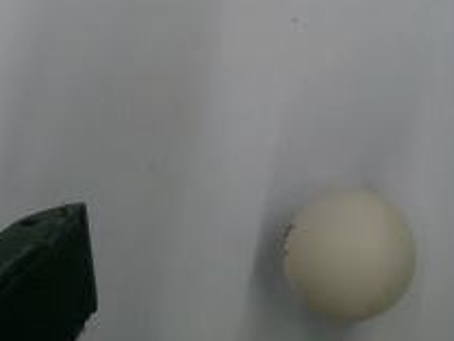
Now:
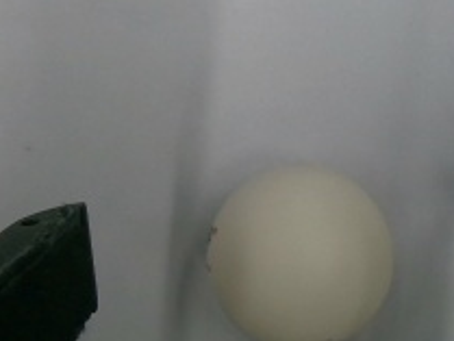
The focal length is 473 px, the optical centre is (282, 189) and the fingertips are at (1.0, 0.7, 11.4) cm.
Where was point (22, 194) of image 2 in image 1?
[141, 208]
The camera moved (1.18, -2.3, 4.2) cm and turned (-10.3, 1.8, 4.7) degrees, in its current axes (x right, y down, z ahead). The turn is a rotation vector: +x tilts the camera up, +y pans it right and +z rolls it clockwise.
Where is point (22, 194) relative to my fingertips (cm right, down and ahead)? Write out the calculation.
In image 1: (141, 208)
Lens distortion: small
Corrected for the turn = (141, 208) rotated by (10.3, -1.8, -4.7) degrees = (122, 135)
Disparity in x = 122 − 22 = 100 px
Pixels from centre = 122 − 282 = -160 px
Depth = (focal length × move right − pixels from centre × move ahead) / disparity = (473 × 1.18 − (-160) × 4.2) / 100 = (558.14 − (-672)) / 100 = 1230.14 / 100 = 12.3 cm
Right of the camera = (x − centre x) × depth / focal length = (22 − 282) × 12.3 / 473 = -6.8 cm
Down from the camera = (y − centre y) × depth / focal length = (194 − 189) × 12.3 / 473 = 0.1 cm
Offset = (right, down, depth) − fingertips = (-6.8, 0.1, 12.3) − (1.0, 0.7, 11.4) = (-7.8, -0.6, 0.9) cm
If I closed now, would that point be between the fingertips? no
